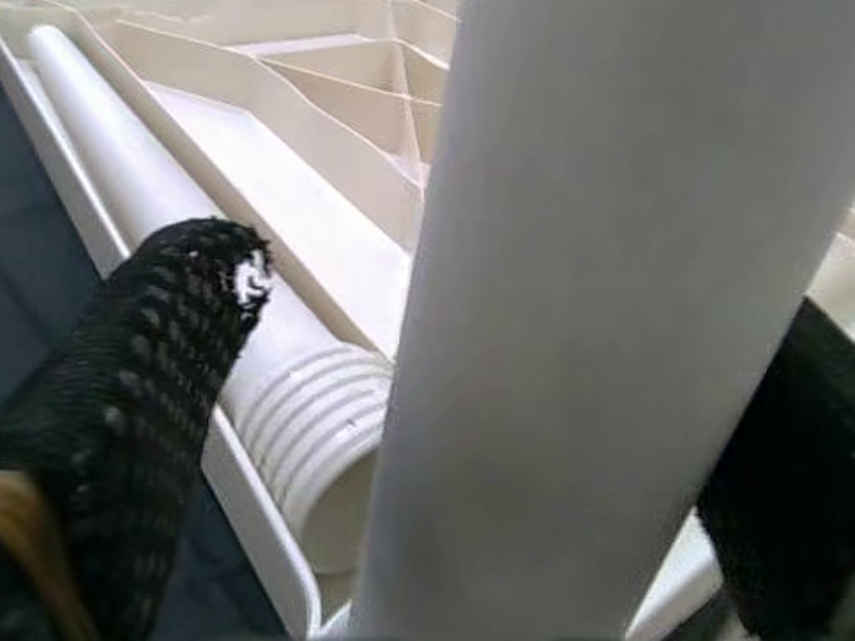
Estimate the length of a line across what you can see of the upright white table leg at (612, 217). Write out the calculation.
True size ≈ 3.5 cm
Opposite edges: (429, 184), (824, 256)
Apparent size = √((824 - 429)² + (256 - 184)²) = 402 px
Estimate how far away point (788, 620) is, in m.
0.06
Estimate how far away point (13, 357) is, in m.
0.23
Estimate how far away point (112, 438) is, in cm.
6.0
